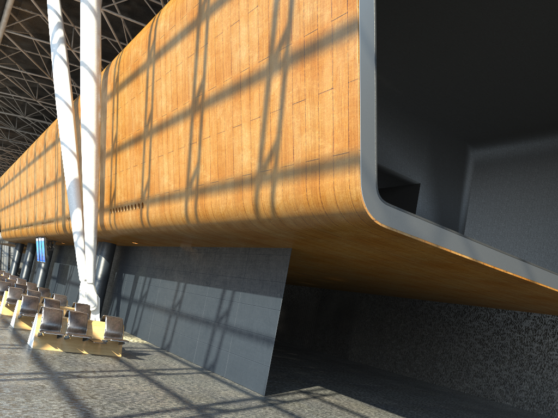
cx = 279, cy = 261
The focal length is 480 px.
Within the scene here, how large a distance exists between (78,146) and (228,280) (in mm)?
9172

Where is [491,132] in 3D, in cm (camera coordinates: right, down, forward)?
(702, -425, 1586)

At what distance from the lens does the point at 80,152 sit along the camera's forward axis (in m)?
16.8

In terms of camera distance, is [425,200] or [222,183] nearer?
[222,183]

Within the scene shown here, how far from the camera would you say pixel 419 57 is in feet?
38.7

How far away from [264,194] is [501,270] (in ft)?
13.2

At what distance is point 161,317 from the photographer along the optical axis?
47.4 ft

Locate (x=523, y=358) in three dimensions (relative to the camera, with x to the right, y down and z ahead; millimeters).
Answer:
(8178, 3260, 16075)

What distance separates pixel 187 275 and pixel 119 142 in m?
4.14

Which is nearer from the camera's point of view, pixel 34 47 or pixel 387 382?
pixel 387 382

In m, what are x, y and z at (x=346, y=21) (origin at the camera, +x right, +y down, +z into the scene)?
(0.83, -2.97, 5.95)

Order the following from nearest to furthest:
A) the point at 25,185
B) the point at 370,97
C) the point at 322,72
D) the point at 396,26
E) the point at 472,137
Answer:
the point at 370,97, the point at 322,72, the point at 396,26, the point at 472,137, the point at 25,185

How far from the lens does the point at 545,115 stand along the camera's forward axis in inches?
553

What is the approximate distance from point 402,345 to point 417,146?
341 inches

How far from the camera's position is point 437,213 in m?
16.2

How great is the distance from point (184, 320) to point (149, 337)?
2.35 meters

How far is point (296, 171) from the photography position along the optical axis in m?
6.89

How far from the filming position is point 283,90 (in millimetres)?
7064

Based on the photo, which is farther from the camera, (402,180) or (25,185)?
(25,185)

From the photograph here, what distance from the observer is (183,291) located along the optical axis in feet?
44.5

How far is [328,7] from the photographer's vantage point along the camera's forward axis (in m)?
6.20

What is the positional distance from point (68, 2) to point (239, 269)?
2569 centimetres

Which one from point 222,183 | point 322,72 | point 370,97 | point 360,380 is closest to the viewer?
point 370,97
